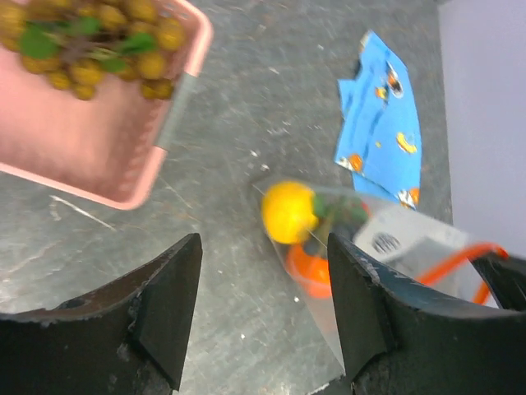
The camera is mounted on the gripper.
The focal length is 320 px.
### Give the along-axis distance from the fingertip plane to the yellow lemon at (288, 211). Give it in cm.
For the fingertips to be even with the yellow lemon at (288, 211), the arm must advance 14.9 cm.

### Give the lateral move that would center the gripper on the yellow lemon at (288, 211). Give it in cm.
Relative to the jaws, the side-to-side position of the yellow lemon at (288, 211) is 2.8 cm right.

